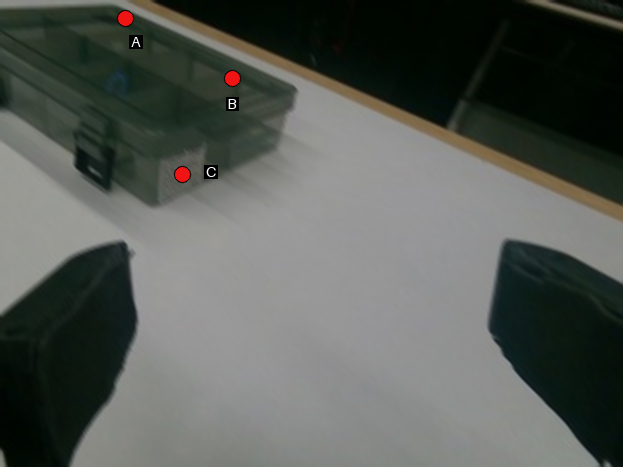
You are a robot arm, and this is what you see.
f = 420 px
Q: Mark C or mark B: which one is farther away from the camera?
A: Mark B.
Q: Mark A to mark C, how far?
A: 20.1 centimeters.
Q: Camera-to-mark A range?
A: 34.0 centimeters.
